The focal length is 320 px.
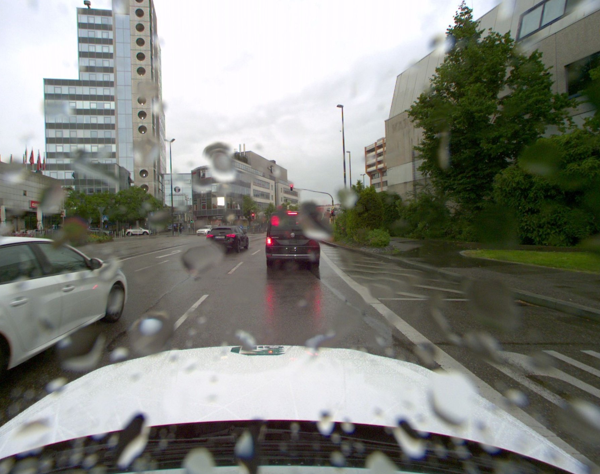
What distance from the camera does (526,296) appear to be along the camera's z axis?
23.0ft

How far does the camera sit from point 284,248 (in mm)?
10731

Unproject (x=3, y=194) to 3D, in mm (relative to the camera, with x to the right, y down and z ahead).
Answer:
(-29466, -4123, 28059)

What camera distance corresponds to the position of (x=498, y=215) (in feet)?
61.2

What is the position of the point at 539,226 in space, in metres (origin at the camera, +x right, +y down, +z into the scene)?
(10.18, -0.49, 15.86)

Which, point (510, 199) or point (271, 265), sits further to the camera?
point (510, 199)

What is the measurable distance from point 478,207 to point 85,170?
78.0 m

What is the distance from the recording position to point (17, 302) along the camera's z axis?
278 cm

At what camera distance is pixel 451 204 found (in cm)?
2613

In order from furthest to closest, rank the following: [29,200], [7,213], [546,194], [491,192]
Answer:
1. [29,200]
2. [7,213]
3. [491,192]
4. [546,194]

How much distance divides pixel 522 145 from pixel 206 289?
16377mm

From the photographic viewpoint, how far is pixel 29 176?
107 ft

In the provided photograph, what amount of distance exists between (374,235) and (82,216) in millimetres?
68908

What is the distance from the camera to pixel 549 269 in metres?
10.0

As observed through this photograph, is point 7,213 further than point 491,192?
Yes

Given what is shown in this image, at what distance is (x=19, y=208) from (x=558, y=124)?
43889mm

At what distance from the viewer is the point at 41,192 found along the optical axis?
35278mm

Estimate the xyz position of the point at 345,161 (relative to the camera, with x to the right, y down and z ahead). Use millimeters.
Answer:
(4053, -7138, 31755)

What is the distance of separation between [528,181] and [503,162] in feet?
11.2

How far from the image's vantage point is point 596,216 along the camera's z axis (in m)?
14.0

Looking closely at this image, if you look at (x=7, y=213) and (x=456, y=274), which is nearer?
(x=456, y=274)

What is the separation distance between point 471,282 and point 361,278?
2531 millimetres

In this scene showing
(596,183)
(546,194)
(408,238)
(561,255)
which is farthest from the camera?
(408,238)
